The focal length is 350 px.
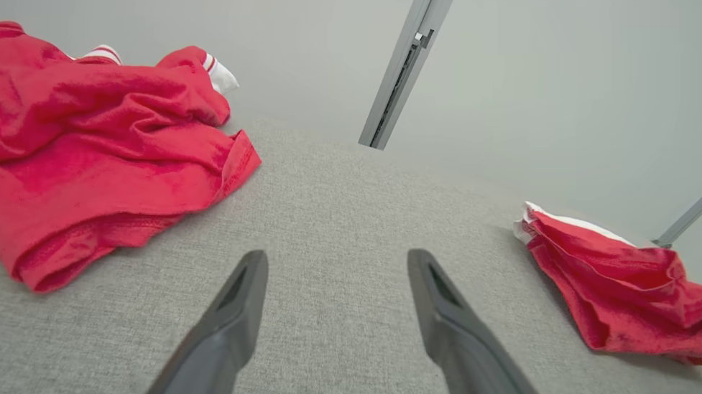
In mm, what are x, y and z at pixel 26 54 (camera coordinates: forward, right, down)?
(306, -284, -126)

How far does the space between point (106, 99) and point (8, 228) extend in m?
0.115

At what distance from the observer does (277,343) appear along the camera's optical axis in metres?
0.177

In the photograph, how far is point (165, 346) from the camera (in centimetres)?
15.7

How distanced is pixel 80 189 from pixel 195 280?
0.082 metres

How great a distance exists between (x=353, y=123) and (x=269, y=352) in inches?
27.35

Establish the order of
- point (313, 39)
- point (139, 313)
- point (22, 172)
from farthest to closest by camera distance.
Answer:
1. point (313, 39)
2. point (22, 172)
3. point (139, 313)

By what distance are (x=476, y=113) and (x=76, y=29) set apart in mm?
827

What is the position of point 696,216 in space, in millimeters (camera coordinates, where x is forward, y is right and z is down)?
(1043, 1049, 56)

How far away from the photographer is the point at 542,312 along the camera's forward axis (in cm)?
27.4

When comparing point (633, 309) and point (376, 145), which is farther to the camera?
point (376, 145)

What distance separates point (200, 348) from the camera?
0.221 feet

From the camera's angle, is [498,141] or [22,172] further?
[498,141]

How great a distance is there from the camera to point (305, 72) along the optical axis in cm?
75.2

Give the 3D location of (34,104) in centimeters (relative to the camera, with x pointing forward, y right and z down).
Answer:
(20.8, -18.9, -5.6)

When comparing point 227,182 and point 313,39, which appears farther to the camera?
point 313,39

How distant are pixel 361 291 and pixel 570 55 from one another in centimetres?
80.4

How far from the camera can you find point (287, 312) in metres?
0.193

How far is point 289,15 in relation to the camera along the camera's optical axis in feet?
2.282

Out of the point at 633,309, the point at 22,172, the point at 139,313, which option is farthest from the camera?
the point at 633,309

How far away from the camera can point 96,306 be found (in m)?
0.161

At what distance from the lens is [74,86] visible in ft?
0.735

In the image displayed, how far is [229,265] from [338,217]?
0.102m
